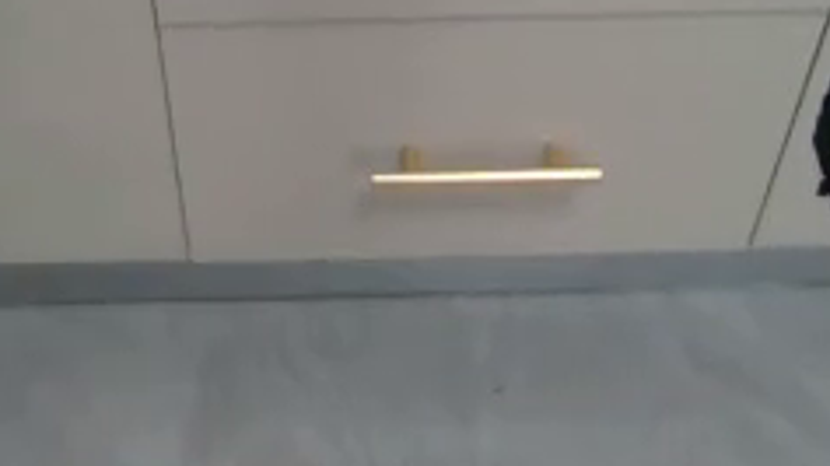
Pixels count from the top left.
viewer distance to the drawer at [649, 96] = 67 cm.
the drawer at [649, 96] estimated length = 36 cm.
